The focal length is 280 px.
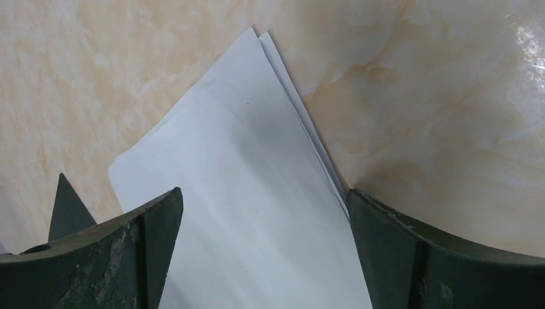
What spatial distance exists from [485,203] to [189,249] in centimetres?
22.3

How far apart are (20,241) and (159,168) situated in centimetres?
61.8

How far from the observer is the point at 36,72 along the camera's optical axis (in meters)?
0.33

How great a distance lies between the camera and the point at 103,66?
24.8 cm

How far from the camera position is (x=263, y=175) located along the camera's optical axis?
0.18 m

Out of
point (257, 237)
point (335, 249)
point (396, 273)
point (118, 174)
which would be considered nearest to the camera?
point (396, 273)

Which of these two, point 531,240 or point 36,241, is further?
point 36,241

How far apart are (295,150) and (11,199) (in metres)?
0.68

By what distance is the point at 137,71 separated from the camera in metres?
0.22

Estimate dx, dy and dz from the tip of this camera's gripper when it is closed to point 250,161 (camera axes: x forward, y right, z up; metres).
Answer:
(0.034, -0.011, 0.017)

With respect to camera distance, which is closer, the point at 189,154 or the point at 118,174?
the point at 189,154

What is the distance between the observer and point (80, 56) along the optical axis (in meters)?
0.26

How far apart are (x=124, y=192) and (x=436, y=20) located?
29.9cm

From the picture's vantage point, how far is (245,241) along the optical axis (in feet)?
0.68

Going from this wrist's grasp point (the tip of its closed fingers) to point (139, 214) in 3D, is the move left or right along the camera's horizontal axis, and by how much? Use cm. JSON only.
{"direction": "left", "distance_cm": 4.7}

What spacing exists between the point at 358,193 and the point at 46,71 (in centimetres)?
36.5

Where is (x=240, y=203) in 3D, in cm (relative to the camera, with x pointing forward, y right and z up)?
(19.9, -2.3, -3.4)

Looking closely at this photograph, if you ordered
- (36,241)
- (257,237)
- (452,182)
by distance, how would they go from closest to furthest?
(452,182), (257,237), (36,241)

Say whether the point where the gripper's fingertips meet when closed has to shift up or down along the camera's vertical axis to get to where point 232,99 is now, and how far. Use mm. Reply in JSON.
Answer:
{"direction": "up", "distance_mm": 57}

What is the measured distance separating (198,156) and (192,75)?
0.06m

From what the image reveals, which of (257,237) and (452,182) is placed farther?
(257,237)

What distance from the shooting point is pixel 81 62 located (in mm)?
266

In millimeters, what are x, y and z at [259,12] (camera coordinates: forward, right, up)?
(151, -7, 78)

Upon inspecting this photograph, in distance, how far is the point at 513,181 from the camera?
0.363ft

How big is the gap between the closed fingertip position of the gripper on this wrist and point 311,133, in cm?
4.2

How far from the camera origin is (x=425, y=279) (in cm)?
7.7

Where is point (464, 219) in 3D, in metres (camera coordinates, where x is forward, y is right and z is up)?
(0.124, 0.087, -0.028)
